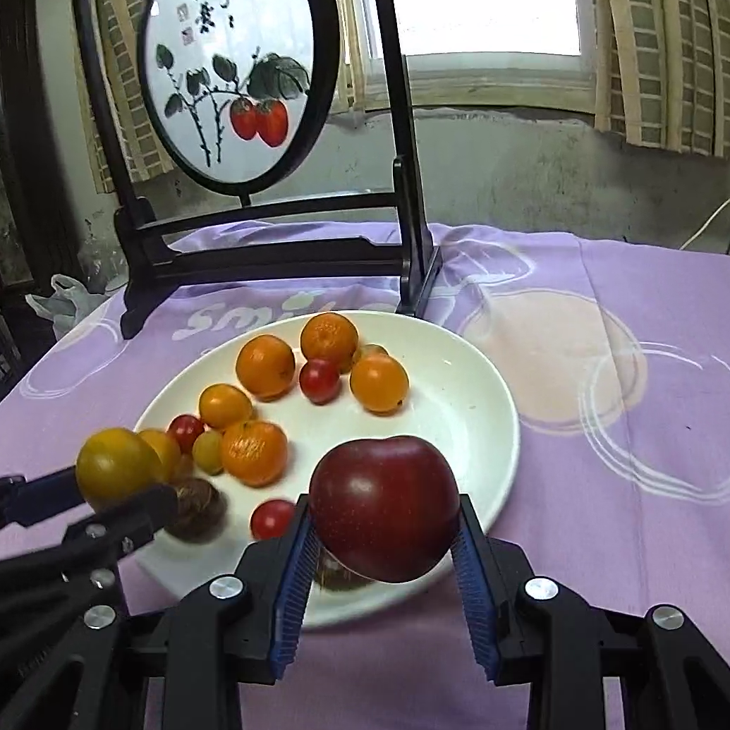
how wide the dark red plum at x=384, y=507 is? -> 0.037 metres
Tell me the distance from the viewpoint to the orange at x=119, y=467. -> 0.142 metres
